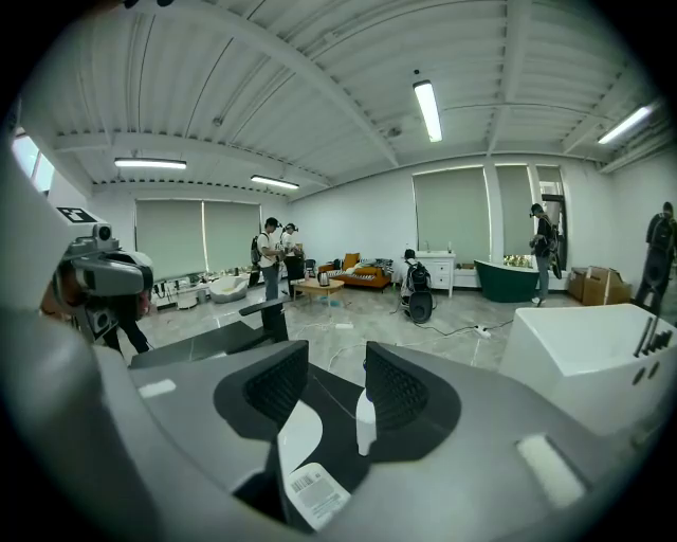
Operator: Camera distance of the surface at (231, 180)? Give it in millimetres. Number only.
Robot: 3388
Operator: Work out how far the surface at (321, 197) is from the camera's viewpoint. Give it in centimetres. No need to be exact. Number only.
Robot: 461
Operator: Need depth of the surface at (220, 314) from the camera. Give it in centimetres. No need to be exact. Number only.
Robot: 253
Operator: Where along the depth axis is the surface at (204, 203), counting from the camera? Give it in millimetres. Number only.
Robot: 3408
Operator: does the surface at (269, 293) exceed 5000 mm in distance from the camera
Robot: nope
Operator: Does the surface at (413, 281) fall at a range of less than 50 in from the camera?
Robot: nope
